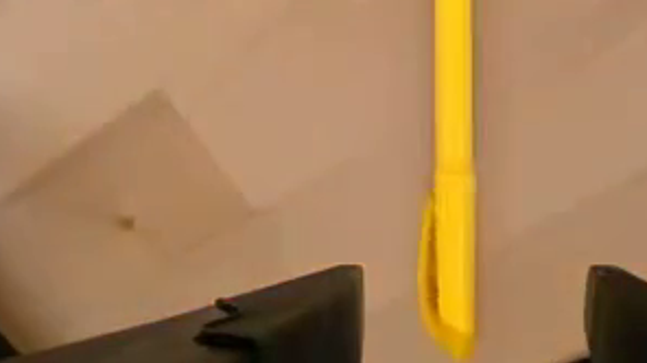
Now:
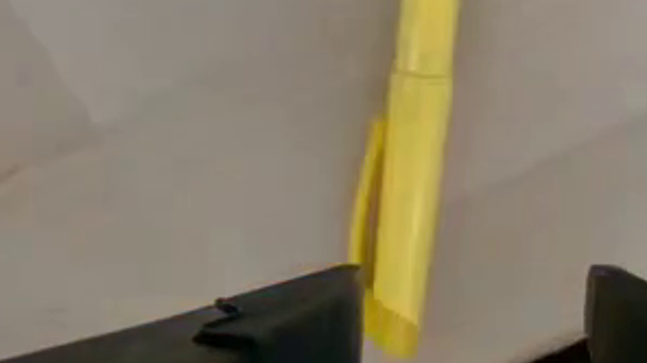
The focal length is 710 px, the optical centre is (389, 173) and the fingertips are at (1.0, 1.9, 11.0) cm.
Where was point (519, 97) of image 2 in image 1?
[529, 175]
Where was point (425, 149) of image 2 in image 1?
[461, 219]
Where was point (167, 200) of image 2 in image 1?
[303, 254]
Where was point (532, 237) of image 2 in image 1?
[553, 272]
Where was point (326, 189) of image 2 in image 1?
[403, 248]
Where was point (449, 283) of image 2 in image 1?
[496, 306]
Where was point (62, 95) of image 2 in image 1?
[235, 192]
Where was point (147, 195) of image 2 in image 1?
[291, 251]
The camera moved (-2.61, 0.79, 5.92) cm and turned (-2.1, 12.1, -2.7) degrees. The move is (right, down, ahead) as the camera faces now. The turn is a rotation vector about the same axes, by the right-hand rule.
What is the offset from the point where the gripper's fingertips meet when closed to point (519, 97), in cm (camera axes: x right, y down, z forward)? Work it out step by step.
Match in image 1: (529, 175)
Lens distortion: small
Corrected for the turn = (529, 175) rotated by (2.1, -12.1, 2.7) degrees = (378, 152)
Parallax in x = 378 - 519 = -141 px
Pixels from centre = 378 - 389 = -11 px
Depth = (focal length · move right - pixels from centre · move ahead) / parallax = (710 · (-2.61) - (-11) · 5.92) / (-141) = (-1853.1 - (-65.12)) / (-141) = -1787.98 / (-141) = 12.7 cm
Right of the camera = (x - centre x) · depth / focal length = (519 - 389) · 12.7 / 710 = 2.3 cm
Down from the camera = (y - centre y) · depth / focal length = (97 - 173) · 12.7 / 710 = -1.4 cm
Offset = (right, down, depth) - fingertips = (2.3, -1.4, 12.7) - (1.0, 1.9, 11.0) = (1.3, -3.3, 1.7) cm
Between the fingers? no
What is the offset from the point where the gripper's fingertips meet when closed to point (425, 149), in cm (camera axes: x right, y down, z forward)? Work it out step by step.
Match in image 1: (461, 219)
Lens distortion: small
Corrected for the turn = (461, 219) rotated by (2.1, -12.1, 2.7) degrees = (309, 193)
Parallax in x = 309 - 425 = -116 px
Pixels from centre = 309 - 389 = -80 px
Depth = (focal length · move right - pixels from centre · move ahead) / parallax = (710 · (-2.61) - (-80) · 5.92) / (-116) = (-1853.1 - (-473.6)) / (-116) = -1379.5 / (-116) = 11.9 cm
Right of the camera = (x - centre x) · depth / focal length = (425 - 389) · 11.9 / 710 = 0.6 cm
Down from the camera = (y - centre y) · depth / focal length = (149 - 173) · 11.9 / 710 = -0.4 cm
Offset = (right, down, depth) - fingertips = (0.6, -0.4, 11.9) - (1.0, 1.9, 11.0) = (-0.4, -2.3, 0.9) cm
Between the fingers? no
